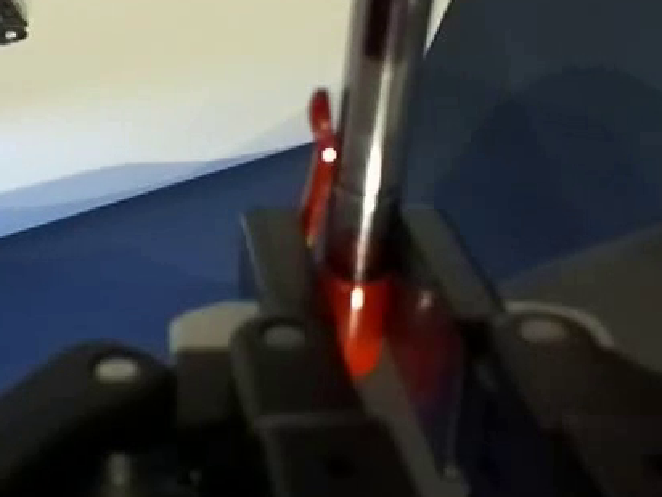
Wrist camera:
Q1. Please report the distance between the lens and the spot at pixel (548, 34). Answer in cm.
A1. About 74.8 centimetres from the camera.

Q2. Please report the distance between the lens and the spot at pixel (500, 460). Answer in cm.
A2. About 12.7 centimetres from the camera.

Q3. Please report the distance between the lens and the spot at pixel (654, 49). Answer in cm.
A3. About 75.4 centimetres from the camera.

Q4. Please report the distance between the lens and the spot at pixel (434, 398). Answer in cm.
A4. About 14.7 centimetres from the camera.

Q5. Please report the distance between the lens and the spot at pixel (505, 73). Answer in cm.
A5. About 73.8 centimetres from the camera.

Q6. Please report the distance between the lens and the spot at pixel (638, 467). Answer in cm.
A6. About 10.3 centimetres from the camera.

